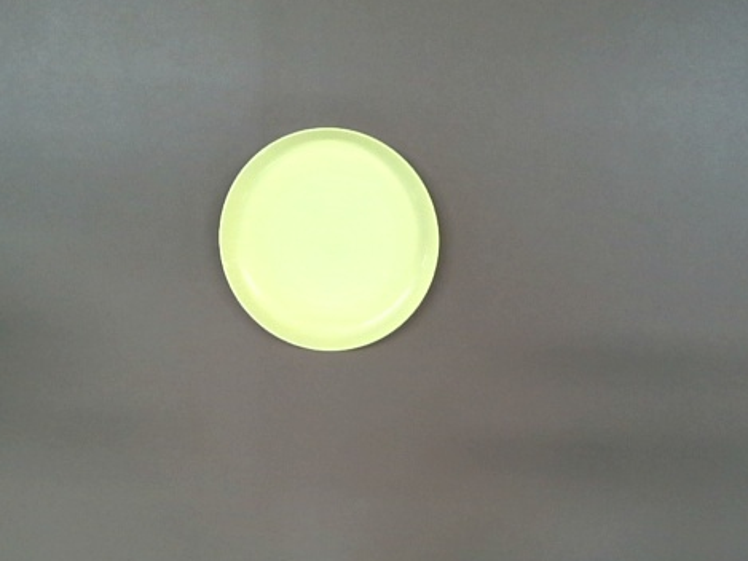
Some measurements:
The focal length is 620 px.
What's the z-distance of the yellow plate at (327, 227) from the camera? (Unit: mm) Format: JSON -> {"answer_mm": 528}
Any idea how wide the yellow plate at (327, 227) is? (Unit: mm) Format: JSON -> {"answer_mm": 184}
